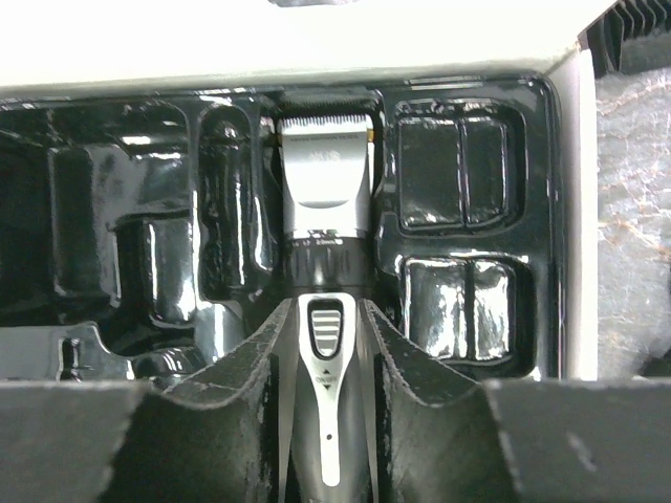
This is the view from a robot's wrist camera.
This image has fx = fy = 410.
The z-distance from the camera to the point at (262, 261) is 17.4 cm.
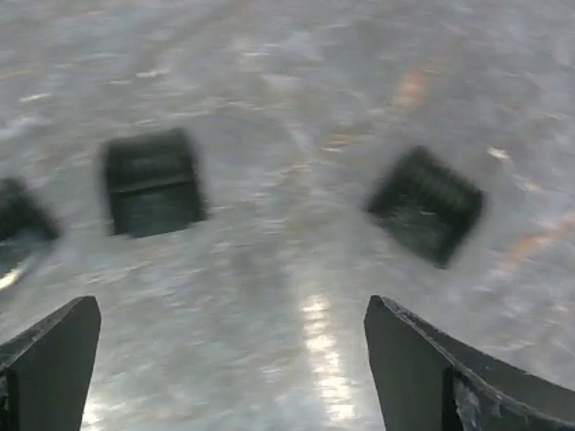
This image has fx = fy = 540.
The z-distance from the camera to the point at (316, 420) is 26.7 cm.
